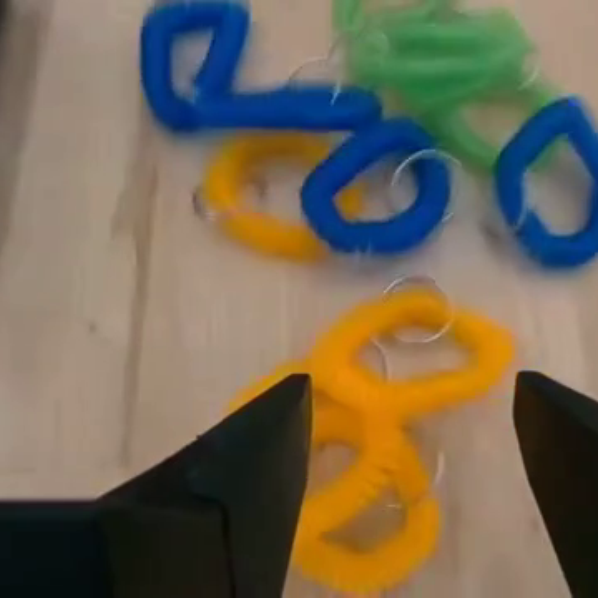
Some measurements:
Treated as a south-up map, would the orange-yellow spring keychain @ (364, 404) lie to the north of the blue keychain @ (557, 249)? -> yes
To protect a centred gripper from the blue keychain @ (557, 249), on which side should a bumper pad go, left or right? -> right
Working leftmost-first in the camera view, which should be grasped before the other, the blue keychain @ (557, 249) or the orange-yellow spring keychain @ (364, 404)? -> the orange-yellow spring keychain
